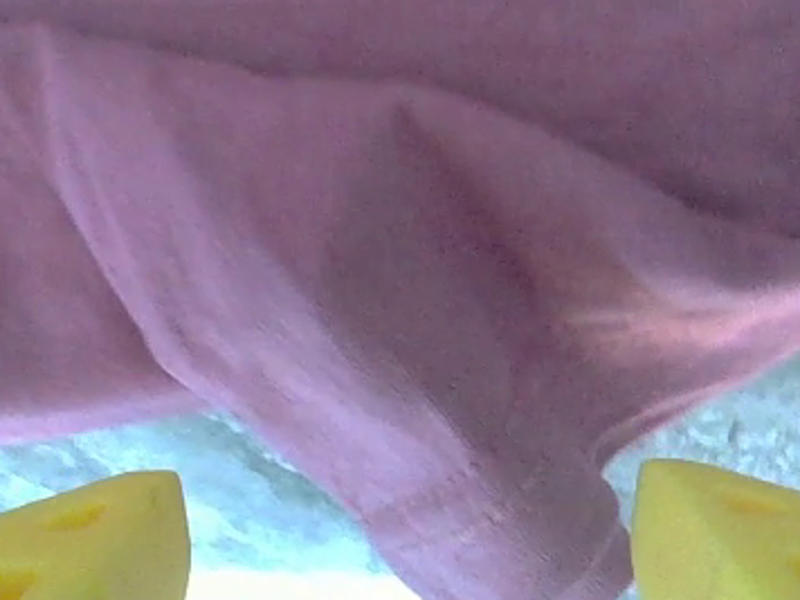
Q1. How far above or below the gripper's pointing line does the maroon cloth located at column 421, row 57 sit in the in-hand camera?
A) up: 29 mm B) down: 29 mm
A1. A

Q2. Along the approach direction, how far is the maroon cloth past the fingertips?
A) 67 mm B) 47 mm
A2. A

